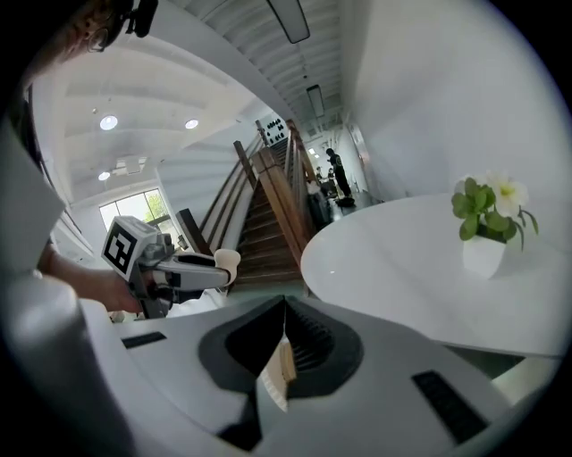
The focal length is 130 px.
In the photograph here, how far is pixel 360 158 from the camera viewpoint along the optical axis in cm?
298.1

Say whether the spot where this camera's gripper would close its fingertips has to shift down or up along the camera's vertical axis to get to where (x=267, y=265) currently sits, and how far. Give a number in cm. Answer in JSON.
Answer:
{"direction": "down", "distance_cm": 44.6}

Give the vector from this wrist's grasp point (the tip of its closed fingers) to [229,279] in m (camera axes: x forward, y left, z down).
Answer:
(0.077, 0.081, 0.022)

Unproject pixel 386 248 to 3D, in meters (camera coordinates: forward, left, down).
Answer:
(0.277, -0.233, 0.045)

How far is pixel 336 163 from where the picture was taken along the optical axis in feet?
11.60

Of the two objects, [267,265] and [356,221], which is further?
[267,265]

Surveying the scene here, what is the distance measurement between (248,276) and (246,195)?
5.864 ft

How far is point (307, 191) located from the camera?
235.4 centimetres

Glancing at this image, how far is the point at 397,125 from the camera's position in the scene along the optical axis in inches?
37.49

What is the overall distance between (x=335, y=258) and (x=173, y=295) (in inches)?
13.77

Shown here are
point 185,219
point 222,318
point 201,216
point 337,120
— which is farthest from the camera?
point 337,120

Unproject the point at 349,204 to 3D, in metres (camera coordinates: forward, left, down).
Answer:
(3.300, -1.602, -0.646)

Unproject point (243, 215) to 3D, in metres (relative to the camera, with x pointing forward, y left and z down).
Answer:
(2.580, 0.894, -0.278)

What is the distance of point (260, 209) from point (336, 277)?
2401 mm

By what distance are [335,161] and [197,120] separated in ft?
17.73

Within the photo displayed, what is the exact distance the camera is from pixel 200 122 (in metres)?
4.01

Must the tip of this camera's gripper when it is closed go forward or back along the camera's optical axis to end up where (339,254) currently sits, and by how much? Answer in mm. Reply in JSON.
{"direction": "forward", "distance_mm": 235}

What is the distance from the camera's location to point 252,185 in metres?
3.09

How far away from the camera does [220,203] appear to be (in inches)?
85.19

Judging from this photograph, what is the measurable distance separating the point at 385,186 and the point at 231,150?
334.0cm

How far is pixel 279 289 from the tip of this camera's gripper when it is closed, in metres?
1.49

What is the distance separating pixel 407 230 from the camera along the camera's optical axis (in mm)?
286

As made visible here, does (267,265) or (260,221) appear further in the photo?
(260,221)

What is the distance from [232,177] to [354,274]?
9.612 ft

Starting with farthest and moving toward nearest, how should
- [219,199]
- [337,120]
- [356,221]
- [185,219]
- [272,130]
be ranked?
[272,130] > [337,120] > [219,199] > [185,219] > [356,221]

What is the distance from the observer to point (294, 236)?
1.05 metres

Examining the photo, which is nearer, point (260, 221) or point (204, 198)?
point (204, 198)
